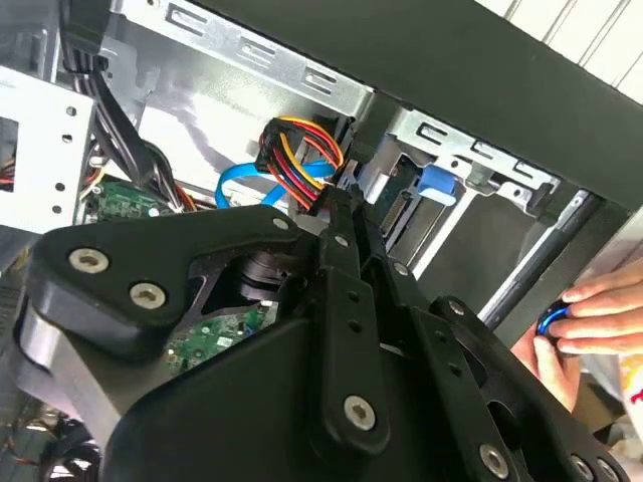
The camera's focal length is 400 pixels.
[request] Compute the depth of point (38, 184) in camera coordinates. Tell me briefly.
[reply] The distance from the camera to point (38, 184) is 14.7 centimeters.
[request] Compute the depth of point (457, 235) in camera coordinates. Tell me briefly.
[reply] The distance from the camera to point (457, 235) is 27.2 centimeters.
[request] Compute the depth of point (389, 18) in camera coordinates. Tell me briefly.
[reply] The distance from the camera to point (389, 18) is 12.5 centimeters.
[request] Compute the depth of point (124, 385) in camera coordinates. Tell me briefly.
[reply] The distance from the camera to point (124, 385) is 6.3 centimeters.
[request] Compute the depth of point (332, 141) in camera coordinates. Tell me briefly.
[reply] The distance from the camera to point (332, 141) is 21.6 centimeters.
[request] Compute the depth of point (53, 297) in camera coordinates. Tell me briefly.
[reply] The distance from the camera to point (53, 297) is 6.3 centimeters.
